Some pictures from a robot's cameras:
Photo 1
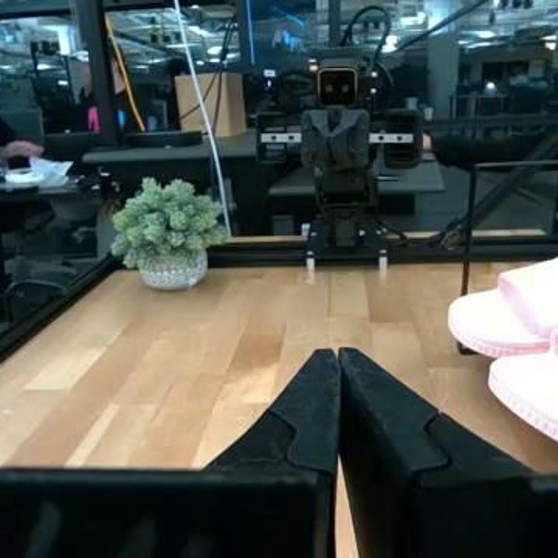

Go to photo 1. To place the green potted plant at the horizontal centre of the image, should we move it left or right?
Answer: right
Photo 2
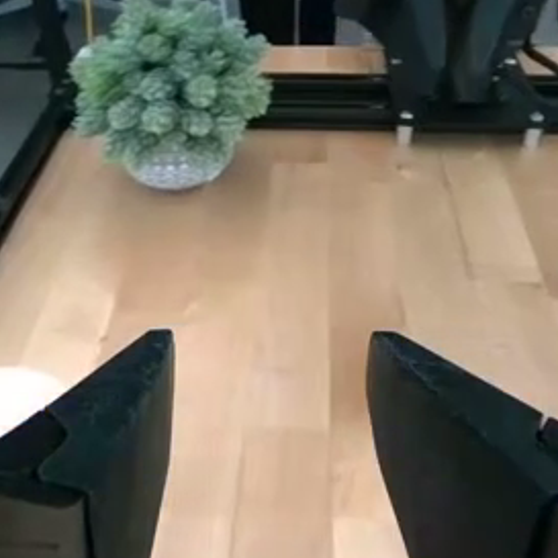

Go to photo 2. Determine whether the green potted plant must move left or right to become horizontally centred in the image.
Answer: right
